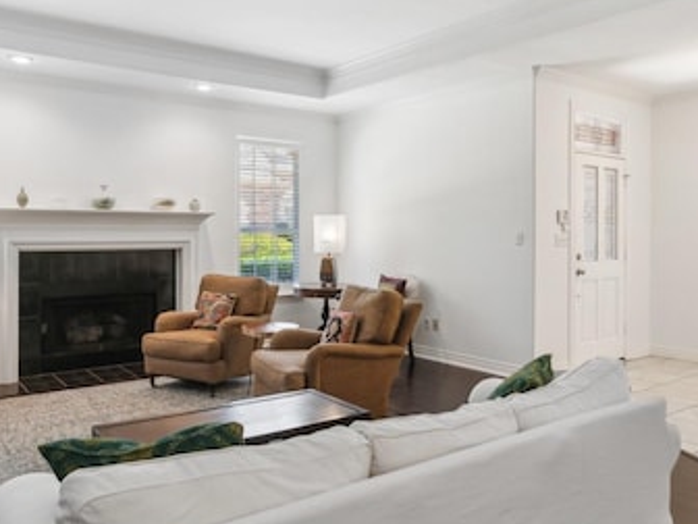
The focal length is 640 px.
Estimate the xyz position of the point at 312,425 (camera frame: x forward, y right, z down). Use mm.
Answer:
(3023, -171, 746)

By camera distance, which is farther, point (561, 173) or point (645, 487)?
point (561, 173)

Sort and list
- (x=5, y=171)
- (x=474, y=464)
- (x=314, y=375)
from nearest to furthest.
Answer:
(x=474, y=464), (x=314, y=375), (x=5, y=171)

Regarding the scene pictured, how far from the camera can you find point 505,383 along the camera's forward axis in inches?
98.3

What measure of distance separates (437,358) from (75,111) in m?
4.13

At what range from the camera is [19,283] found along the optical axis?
18.3ft

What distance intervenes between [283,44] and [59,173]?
7.61 ft

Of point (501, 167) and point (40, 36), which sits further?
point (501, 167)

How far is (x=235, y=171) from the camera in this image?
678 cm

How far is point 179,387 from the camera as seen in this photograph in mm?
5279

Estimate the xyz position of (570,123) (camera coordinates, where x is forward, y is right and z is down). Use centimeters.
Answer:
(574, 197, -124)

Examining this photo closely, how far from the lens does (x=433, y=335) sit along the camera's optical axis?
21.3 feet

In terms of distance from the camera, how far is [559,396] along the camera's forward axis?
2155 mm

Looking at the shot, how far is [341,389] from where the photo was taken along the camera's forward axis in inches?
164

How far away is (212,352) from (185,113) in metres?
2.71

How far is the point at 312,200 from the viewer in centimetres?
743

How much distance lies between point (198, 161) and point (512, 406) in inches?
202

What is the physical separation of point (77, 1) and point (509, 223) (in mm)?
3866

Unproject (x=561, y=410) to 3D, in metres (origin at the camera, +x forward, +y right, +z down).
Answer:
(2.10, 0.68, 0.47)

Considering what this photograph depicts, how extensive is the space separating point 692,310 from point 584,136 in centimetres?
206

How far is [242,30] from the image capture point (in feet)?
16.6

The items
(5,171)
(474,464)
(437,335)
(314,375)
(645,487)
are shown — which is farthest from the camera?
(437,335)

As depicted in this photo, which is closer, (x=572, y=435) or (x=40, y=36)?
(x=572, y=435)
